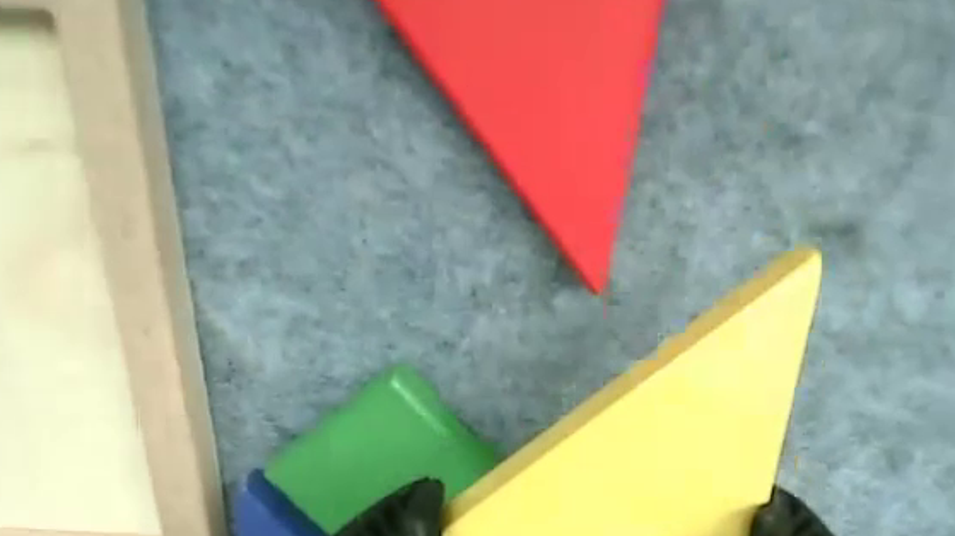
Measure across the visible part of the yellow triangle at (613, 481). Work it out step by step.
Actual size: about 3.9 cm
Edge pixels: (511, 457), (750, 513)
Apparent size = sqrt((750 - 511)^2 + (513 - 457)^2) = 245 px
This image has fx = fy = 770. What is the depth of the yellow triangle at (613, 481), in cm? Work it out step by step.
Distance = focal length * actual size / apparent size = 770 * 3.9 / 245 = 12.3 cm
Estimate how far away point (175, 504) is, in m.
0.15
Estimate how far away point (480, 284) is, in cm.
13.5
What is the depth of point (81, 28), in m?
0.11
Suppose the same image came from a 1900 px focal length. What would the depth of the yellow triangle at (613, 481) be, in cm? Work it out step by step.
Distance = focal length * actual size / apparent size = 1900 * 3.9 / 245 = 30.2 cm
